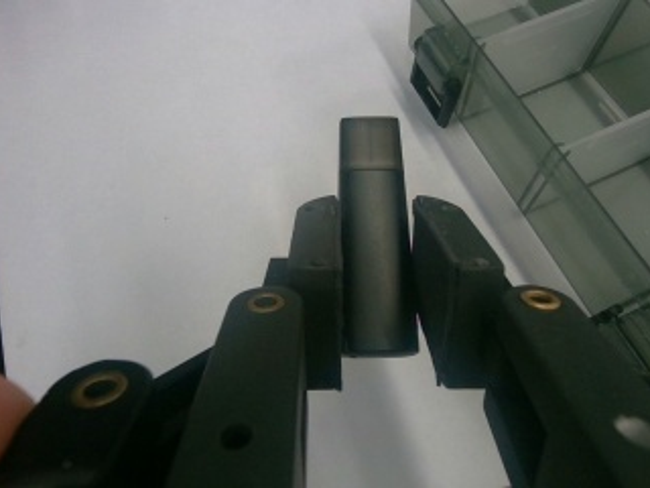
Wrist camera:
Input: Tell me the distance from the viewpoint to the dark cylinder at [372, 232].
Output: That's 10.7 centimeters.
Input: What is the distance between the camera and the spot at pixel [391, 86]?
Output: I'd estimate 19.5 centimeters.
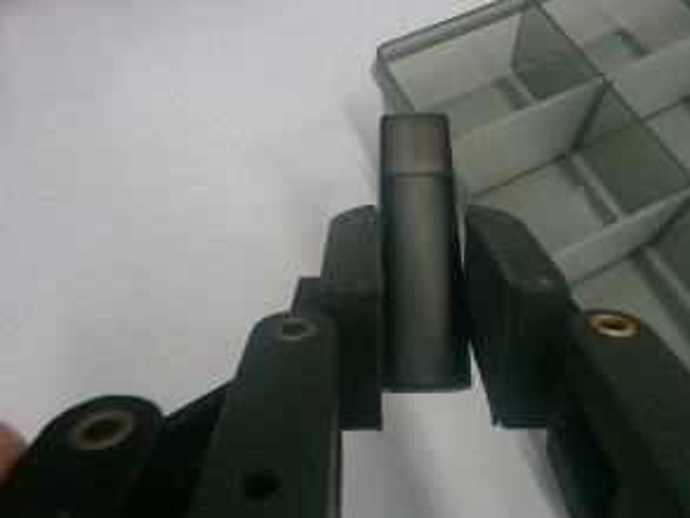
Input: Tell me the distance from the viewpoint to the spot at pixel [472, 311].
Output: That's 9.6 centimeters.
Input: What is the distance between the camera and the smoky translucent plastic compartment box at [639, 180]?
Output: I'd estimate 17.0 centimeters.
